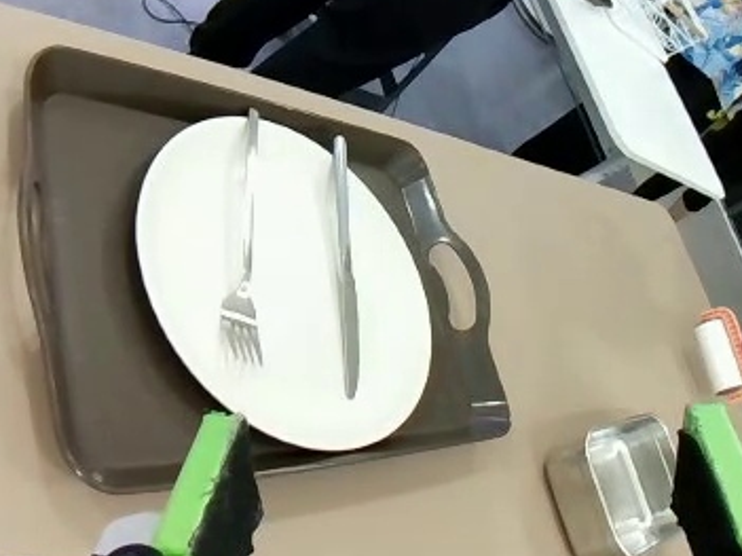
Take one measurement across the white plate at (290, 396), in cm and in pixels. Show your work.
Actual span ≈ 25.2 cm
Edges: (174, 140), (392, 431)
Span in pixels = √((392 - 174)² + (431 - 140)²) = 364 px
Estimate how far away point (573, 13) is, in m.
1.473
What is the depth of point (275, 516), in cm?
44.2
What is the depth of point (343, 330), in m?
0.549
